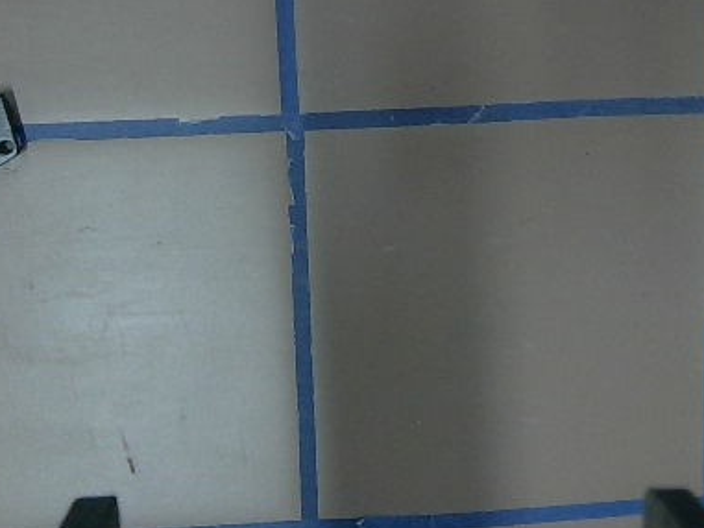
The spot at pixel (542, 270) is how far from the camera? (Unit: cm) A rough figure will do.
Close to 50 centimeters.
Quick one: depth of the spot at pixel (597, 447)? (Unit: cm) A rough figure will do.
Its depth is about 52 centimeters.
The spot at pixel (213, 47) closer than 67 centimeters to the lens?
yep
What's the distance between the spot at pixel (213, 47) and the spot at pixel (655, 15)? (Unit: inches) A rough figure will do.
It comes to 10 inches.
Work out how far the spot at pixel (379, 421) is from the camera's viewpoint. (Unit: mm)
Roughly 510 millimeters.
